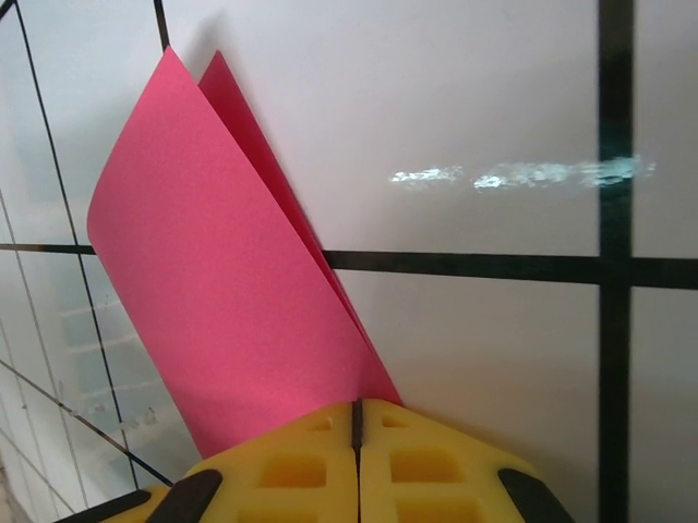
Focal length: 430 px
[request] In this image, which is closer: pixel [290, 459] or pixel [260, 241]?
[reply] Pixel [290, 459]
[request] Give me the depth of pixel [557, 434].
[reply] 6.8 centimeters
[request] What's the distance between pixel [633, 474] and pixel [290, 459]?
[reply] 5.2 centimeters
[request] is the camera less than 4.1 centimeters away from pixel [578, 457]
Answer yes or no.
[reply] No
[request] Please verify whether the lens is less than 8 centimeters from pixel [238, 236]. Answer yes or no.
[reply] No
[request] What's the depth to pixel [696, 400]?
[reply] 5.5 centimeters
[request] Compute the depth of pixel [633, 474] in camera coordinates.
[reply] 6.2 centimeters
